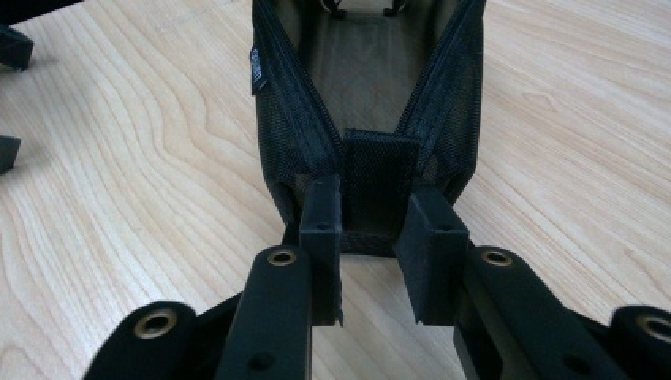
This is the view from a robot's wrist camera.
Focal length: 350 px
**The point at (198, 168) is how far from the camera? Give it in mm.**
Close to 184 mm.

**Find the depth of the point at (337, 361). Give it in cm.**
It's roughly 13.0 cm from the lens.

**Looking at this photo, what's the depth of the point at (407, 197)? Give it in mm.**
Roughly 91 mm.

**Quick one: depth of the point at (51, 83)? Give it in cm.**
Roughly 22.7 cm.

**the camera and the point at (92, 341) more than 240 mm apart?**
No

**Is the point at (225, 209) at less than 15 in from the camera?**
Yes

